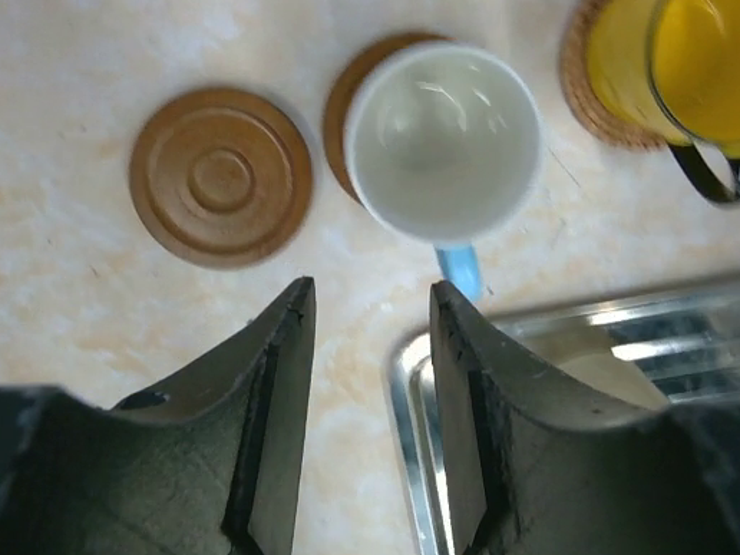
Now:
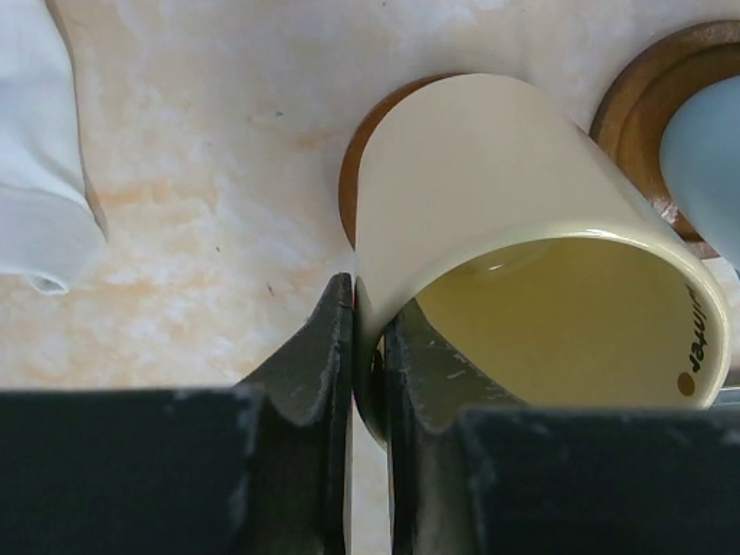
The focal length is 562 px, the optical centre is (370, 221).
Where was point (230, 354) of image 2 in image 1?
[70, 332]
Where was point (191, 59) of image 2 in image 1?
[12, 91]
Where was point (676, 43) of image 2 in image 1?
[366, 53]
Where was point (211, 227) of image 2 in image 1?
[42, 223]
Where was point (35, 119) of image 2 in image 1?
out of view
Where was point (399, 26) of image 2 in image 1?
[164, 56]
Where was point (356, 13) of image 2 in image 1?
[131, 49]
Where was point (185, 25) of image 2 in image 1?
[5, 66]
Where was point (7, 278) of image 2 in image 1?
out of view
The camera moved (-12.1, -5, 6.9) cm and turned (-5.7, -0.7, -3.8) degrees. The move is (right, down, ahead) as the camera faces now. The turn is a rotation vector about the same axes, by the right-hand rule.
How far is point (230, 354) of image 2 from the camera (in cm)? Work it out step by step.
Same point in image 1: (70, 332)
Lens distortion: small
Corrected for the turn = (70, 332) rotated by (5.7, 0.7, 3.8) degrees = (78, 255)
Disparity in x = 78 - 230 = -152 px
Pixels from centre = 78 - 370 = -292 px
Depth = (focal length * move right - pixels from centre * move ahead) / disparity = (562 * (-12.1) - (-292) * 6.9) / (-152) = (-6800.2 - (-2014.8)) / (-152) = -4785.4 / (-152) = 31.5 cm
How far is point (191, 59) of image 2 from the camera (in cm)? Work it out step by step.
Same point in image 1: (12, 91)
Lens distortion: small
Corrected for the turn = (12, 91) rotated by (5.7, 0.7, 3.8) degrees = (22, 8)
Disparity in x = 22 - 191 = -169 px
Pixels from centre = 22 - 370 = -348 px
Depth = (focal length * move right - pixels from centre * move ahead) / disparity = (562 * (-12.1) - (-348) * 6.9) / (-169) = (-6800.2 - (-2401.2)) / (-169) = -4399 / (-169) = 26.0 cm
